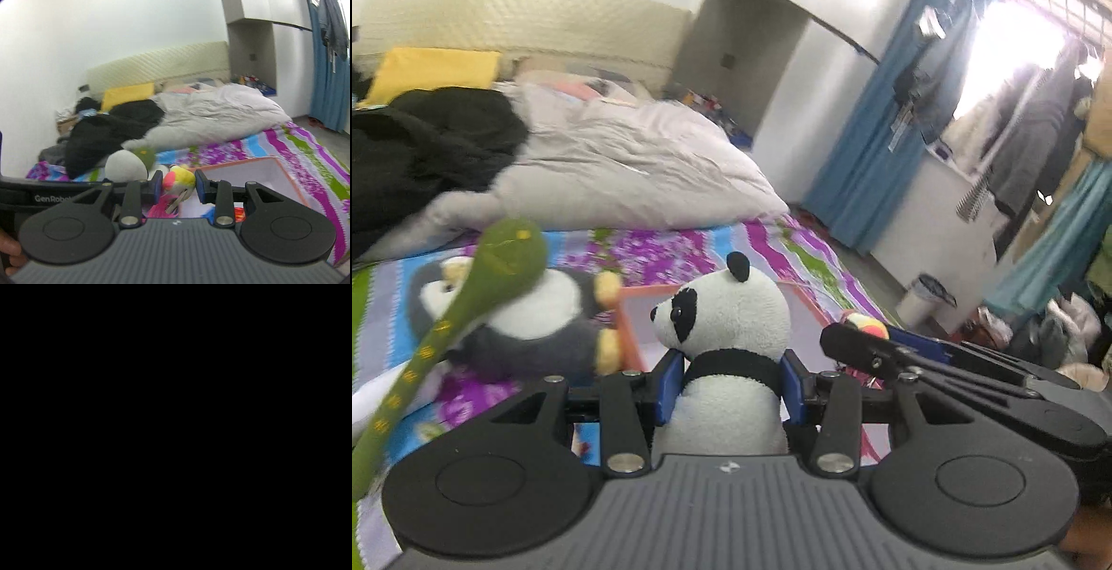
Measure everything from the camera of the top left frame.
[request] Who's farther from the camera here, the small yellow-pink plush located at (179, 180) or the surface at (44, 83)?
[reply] surface at (44, 83)
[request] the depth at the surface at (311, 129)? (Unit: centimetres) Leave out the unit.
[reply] 161.4
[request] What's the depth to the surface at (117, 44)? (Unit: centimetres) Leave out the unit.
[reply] 173.0
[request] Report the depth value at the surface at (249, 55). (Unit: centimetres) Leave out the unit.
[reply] 181.1
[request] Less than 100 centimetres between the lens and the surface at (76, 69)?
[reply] No.
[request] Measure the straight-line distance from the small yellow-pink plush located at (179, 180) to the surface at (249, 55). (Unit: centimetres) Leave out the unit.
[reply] 221.3
